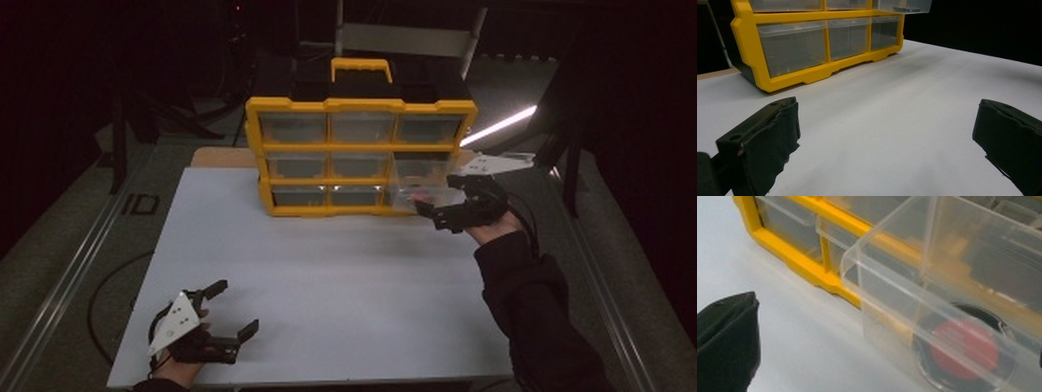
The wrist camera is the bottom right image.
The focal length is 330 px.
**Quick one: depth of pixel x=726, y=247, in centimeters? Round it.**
43 cm

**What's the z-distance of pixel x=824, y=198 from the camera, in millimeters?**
295 mm

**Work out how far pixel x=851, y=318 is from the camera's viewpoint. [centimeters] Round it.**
36 cm

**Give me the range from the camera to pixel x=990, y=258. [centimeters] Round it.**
19 cm

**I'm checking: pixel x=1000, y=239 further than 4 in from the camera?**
Yes

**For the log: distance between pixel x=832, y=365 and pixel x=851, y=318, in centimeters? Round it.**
6 cm

